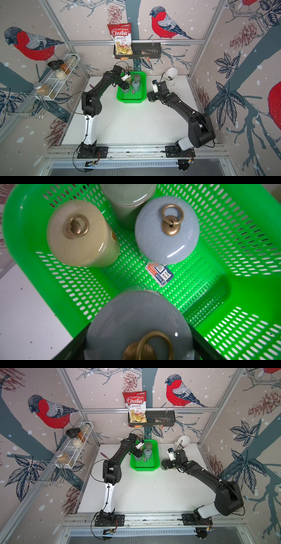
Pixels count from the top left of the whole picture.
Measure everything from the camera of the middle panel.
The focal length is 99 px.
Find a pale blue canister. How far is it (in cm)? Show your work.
Location: (166, 229)
Endpoints: (161, 197), (173, 263)
Span in the image = √((173 - 161)² + (263 - 197)²) = 67 px
Real span ≈ 7.7 cm
Distance = focal length × real span / span in the image = 99 × 7.7 / 67 = 11.4 cm
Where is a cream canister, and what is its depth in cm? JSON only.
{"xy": [77, 234], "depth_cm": 11.5}
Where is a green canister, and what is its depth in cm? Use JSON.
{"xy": [128, 197], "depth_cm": 12.3}
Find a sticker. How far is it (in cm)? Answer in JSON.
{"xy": [160, 274], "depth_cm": 20.5}
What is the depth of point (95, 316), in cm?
7.4
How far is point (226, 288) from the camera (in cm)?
20.0
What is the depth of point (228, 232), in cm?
15.2
